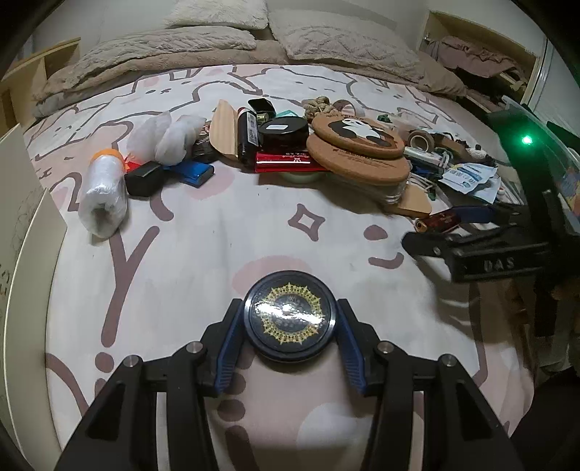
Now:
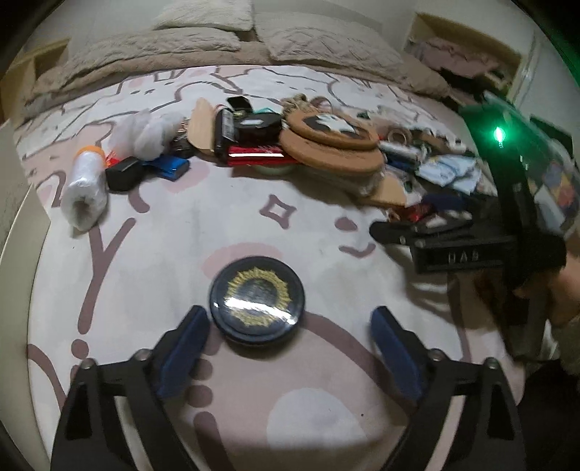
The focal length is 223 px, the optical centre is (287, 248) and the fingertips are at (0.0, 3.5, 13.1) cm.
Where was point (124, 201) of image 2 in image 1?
[146, 208]
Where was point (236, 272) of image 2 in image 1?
[270, 289]
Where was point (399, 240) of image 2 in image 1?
[433, 252]
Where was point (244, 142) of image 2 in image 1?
[270, 148]
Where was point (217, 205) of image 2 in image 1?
[244, 215]
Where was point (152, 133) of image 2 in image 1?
[173, 137]
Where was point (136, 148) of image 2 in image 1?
[157, 153]
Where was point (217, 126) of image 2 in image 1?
[240, 130]
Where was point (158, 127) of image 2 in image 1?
[179, 131]
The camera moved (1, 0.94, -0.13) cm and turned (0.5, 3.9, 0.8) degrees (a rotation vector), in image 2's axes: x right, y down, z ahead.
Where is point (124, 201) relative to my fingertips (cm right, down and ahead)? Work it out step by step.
In image 1: (146, 208)
Lens distortion: too large to triangulate
Estimated depth ≈ 14.9 cm
Right of the camera ≈ -13.8 cm
Down from the camera ≈ -4.0 cm
From the fingertips = (right, down, depth) − fingertips = (-13.8, -4.0, 14.9) − (0.0, 3.5, 13.1) = (-13.8, -7.5, 1.8) cm
Is that point where the fingertips would close? no
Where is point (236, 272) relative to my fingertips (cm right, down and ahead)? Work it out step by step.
In image 1: (270, 289)
Lens distortion: small
Corrected for the turn = (270, 289) rotated by (-0.5, -3.9, -0.8) degrees = (255, 292)
Shift in y = 292 − 272 = 20 px
Pixels from centre = 292 − 248 = 44 px
Depth = (focal length × move down − pixels from centre × move ahead) ÷ shift = (223 × 0.94 − 44 × (-0.13)) ÷ 20 = (209.62 − (-5.72)) ÷ 20 = 215.34 ÷ 20 = 10.8 cm
Right of the camera = (x − centre x) × depth ÷ focal length = (236 − 287) × 10.8 ÷ 223 = -2.5 cm
Down from the camera = (y − centre y) × depth ÷ focal length = (272 − 248) × 10.8 ÷ 223 = 1.2 cm
From the fingertips = (right, down, depth) − fingertips = (-2.5, 1.2, 10.8) − (0.0, 3.5, 13.1) = (-2.5, -2.3, -2.3) cm
Is that point where the fingertips would close? no
